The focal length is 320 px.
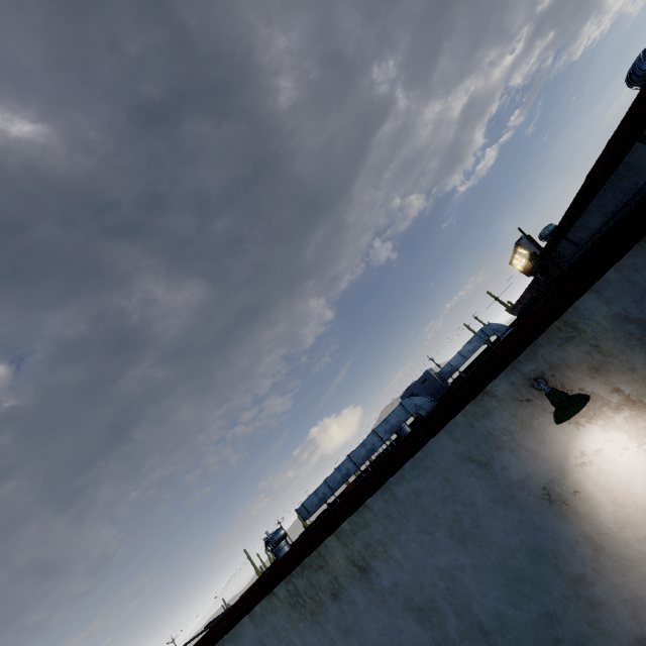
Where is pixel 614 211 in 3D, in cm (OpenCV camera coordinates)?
(478, -183, 530)

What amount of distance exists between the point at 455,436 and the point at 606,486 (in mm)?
1637

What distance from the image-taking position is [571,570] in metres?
3.81

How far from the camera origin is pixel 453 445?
4.46 meters

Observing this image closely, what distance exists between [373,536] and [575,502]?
270 cm

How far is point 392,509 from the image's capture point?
4.79 metres

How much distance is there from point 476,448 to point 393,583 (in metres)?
2.40

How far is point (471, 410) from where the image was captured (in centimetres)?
438

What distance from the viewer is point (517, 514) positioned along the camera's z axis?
4086mm

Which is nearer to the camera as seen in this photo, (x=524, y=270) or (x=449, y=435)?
(x=449, y=435)

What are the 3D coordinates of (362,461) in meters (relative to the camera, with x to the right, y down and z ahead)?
(1.01, 3.51, 8.18)

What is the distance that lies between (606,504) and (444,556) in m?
2.07

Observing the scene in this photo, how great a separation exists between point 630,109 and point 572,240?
4.61 m

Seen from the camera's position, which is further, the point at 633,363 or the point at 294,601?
the point at 294,601

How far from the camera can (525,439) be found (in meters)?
4.09

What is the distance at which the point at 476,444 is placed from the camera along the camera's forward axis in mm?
4332

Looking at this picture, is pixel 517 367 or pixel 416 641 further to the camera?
pixel 416 641

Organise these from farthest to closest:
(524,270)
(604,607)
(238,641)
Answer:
(524,270), (238,641), (604,607)

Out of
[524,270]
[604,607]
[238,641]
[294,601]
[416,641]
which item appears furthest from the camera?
[524,270]

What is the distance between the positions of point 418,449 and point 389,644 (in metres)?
2.89

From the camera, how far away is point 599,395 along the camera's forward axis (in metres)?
3.79

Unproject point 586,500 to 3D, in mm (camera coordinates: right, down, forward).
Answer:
(3096, 2078, 3789)

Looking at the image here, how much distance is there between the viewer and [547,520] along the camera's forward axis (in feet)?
12.9
